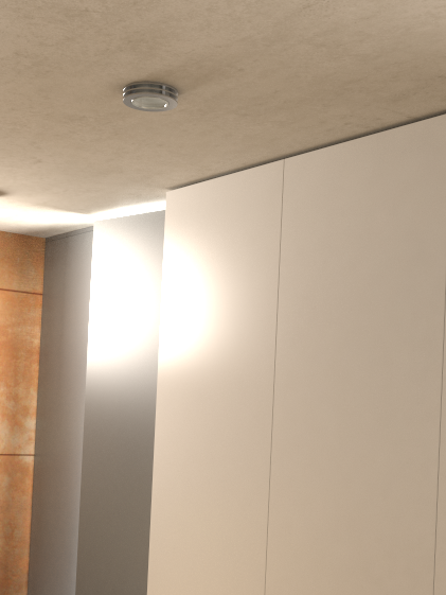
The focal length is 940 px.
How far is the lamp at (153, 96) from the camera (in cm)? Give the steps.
Edge pixels: (122, 92), (177, 98)
Actual span ≈ 17.6 cm
Apparent span = √((177 − 122)² + (98 − 92)²) = 55 px
Depth = focal length × actual span / apparent span = 940 × 17.6 / 55 = 300.8 cm
